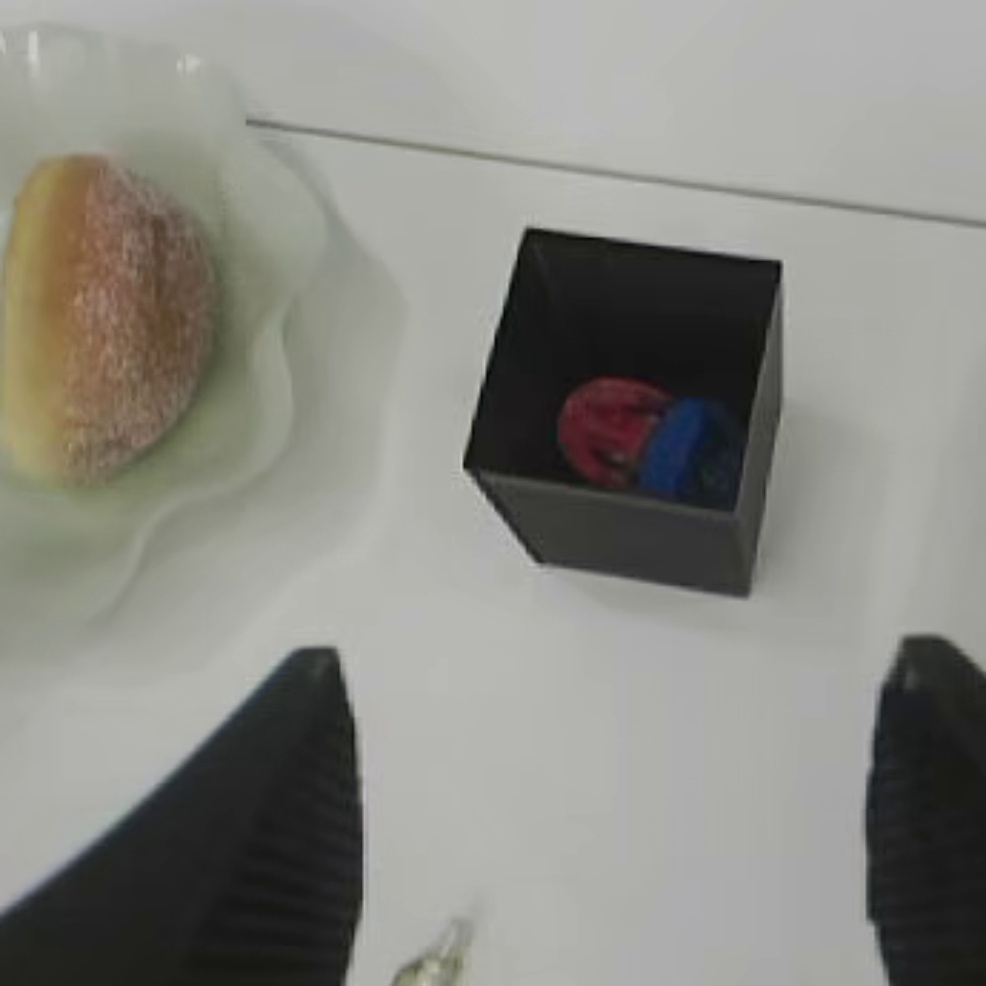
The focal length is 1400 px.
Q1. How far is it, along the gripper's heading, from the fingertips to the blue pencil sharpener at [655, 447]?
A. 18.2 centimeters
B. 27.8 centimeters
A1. B

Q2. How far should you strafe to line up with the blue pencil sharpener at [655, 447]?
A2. right by 2.0 centimeters

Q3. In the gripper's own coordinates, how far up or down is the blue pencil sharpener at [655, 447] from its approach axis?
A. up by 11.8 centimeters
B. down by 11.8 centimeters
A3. B

